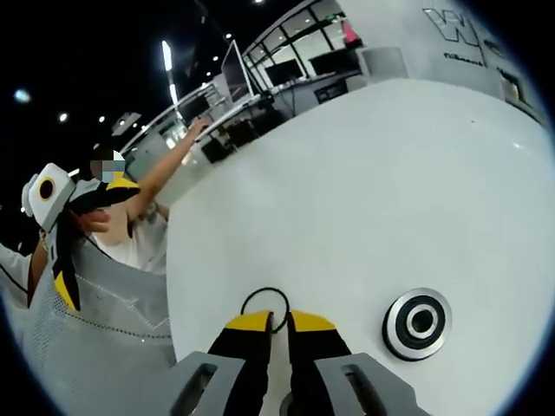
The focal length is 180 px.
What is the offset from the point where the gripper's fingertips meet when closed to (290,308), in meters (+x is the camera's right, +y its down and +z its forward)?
(0.004, 0.004, 0.002)

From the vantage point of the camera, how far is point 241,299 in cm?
15.1

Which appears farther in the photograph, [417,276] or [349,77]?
[349,77]

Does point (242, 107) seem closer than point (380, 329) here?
No

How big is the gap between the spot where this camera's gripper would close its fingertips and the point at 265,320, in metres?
0.039

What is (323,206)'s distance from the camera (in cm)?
18.8

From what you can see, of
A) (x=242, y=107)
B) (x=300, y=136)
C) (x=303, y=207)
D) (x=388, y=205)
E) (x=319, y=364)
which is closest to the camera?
(x=319, y=364)

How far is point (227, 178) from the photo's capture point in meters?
0.375

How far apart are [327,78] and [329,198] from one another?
6.816ft

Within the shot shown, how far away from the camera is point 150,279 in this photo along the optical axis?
8.52 inches

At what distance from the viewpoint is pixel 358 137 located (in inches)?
10.34

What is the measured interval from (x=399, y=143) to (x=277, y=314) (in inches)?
10.53

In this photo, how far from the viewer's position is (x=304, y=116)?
487 millimetres

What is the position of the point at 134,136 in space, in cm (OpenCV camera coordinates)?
(-401.3, -236.4, 347.7)

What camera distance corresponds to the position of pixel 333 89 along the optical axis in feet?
5.282

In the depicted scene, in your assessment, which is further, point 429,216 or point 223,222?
point 223,222

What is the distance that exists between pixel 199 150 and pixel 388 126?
3.971 metres

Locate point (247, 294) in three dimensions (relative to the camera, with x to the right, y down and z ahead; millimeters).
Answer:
(-29, 65, 153)

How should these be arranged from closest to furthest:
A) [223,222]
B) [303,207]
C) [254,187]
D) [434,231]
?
[434,231] → [303,207] → [223,222] → [254,187]

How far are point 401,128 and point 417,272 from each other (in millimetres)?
261

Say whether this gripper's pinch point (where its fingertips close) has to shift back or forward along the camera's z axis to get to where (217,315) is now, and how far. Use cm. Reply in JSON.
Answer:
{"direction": "forward", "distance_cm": 2.4}

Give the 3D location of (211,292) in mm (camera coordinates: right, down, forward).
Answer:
(-72, 74, 172)

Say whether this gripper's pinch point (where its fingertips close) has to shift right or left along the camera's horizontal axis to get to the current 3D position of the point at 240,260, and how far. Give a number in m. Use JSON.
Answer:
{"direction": "left", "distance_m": 0.045}

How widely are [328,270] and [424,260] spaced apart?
7.7 centimetres

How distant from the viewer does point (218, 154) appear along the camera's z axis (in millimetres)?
3672

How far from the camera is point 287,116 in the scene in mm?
2184

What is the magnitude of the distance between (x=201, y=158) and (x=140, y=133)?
7.718 ft
